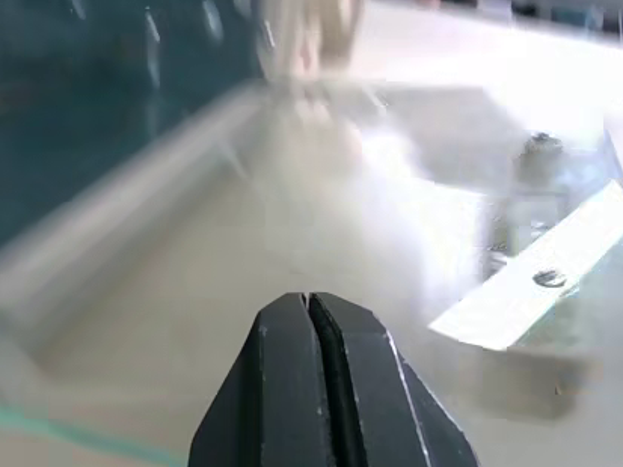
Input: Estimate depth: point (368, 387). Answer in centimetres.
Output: 6.7 cm
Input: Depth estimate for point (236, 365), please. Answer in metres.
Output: 0.074 m
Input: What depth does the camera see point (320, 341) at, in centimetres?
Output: 7.9 cm
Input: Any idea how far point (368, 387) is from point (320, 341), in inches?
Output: 0.5 in
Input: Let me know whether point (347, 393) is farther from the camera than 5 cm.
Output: Yes
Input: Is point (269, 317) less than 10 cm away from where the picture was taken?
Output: Yes
